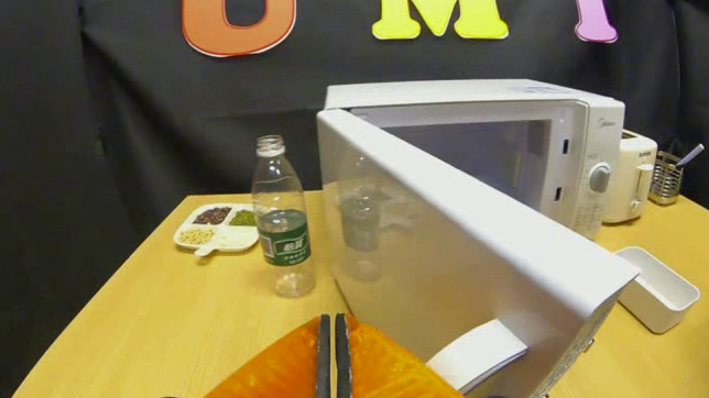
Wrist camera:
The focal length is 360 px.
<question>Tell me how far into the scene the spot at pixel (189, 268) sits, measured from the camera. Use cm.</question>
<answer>47 centimeters</answer>
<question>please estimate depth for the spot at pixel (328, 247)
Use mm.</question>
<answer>520 millimeters</answer>
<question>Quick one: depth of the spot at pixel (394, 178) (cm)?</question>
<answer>19 centimeters</answer>
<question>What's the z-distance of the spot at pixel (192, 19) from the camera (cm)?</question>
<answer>62 centimeters</answer>
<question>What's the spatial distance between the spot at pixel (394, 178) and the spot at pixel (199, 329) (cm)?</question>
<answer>32 centimeters</answer>
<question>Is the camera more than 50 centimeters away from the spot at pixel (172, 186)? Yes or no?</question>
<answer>yes</answer>
